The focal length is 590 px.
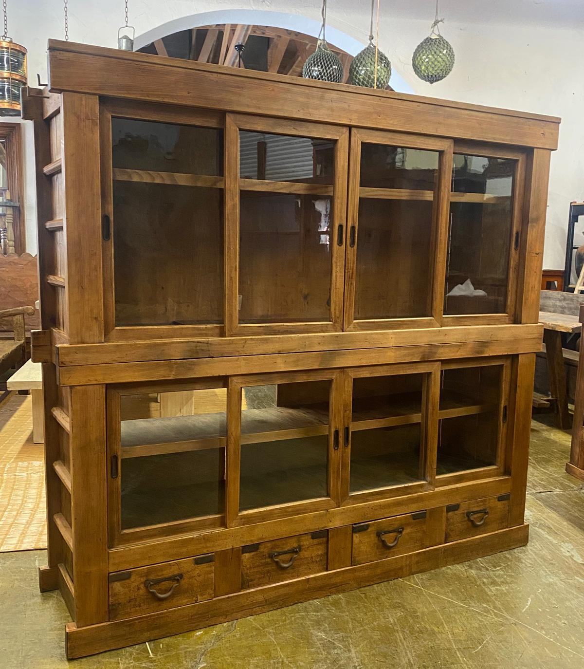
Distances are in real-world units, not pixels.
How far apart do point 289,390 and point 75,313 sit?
747mm

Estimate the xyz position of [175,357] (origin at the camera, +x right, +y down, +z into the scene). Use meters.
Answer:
(-0.35, 0.07, 1.76)

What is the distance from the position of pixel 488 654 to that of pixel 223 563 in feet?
2.80

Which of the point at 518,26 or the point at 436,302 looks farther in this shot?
the point at 518,26

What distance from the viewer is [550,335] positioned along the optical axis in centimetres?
423

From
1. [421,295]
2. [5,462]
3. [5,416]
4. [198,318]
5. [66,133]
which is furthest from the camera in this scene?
[5,416]

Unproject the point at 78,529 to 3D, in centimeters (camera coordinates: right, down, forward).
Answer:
(-62, 56, 170)

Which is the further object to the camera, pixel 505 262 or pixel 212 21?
pixel 212 21

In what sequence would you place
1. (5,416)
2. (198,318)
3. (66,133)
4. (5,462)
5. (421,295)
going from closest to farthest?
(66,133)
(198,318)
(421,295)
(5,462)
(5,416)

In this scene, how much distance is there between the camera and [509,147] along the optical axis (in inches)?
88.0

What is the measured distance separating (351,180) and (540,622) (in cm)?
158

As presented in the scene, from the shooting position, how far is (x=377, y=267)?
2178mm

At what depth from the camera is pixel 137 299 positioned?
180 cm

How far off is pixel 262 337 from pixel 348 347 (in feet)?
1.05

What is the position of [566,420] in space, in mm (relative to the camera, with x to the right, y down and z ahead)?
(1969, 619, 4238)

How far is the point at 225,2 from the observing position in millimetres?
4234

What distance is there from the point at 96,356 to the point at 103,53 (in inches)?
32.1

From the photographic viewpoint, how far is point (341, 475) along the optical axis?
81.5 inches

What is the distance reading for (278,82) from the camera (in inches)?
70.4

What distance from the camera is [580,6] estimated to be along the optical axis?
182 inches

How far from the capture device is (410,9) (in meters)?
4.59

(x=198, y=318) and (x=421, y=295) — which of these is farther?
(x=421, y=295)

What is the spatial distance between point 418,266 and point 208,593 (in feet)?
4.40
